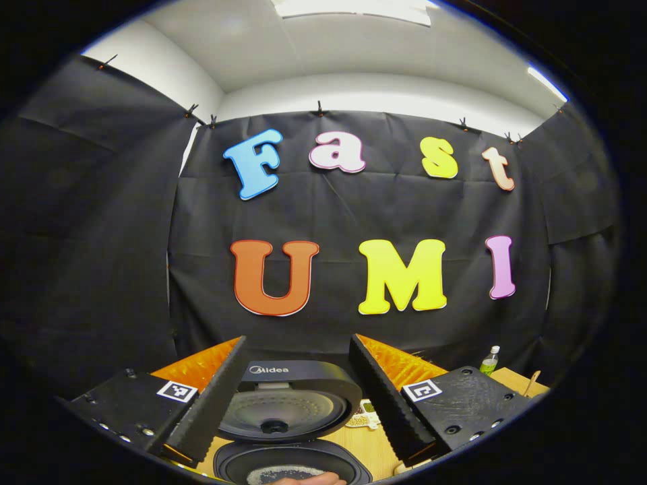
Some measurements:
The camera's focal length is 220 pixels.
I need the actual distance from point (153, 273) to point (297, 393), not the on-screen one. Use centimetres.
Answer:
~72.6 centimetres
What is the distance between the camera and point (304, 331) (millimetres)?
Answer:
~676 millimetres
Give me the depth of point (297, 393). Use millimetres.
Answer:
~161 millimetres
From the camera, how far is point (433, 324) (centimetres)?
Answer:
~66.5 centimetres
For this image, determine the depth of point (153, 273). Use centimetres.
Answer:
~58.8 centimetres
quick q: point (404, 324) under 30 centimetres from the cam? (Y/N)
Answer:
N
